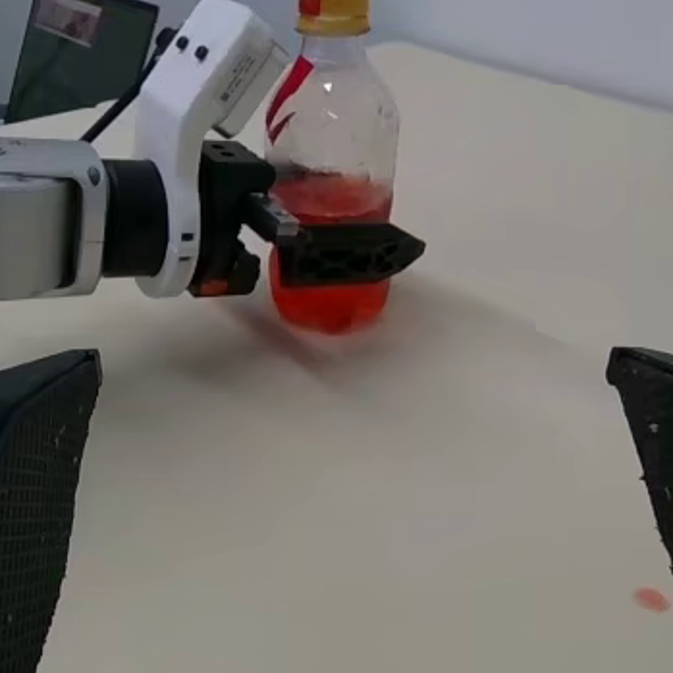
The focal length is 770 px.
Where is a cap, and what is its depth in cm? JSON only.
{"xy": [334, 2], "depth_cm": 32.3}
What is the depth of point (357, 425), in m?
0.32
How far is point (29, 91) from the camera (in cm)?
102.9
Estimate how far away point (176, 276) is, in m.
0.32
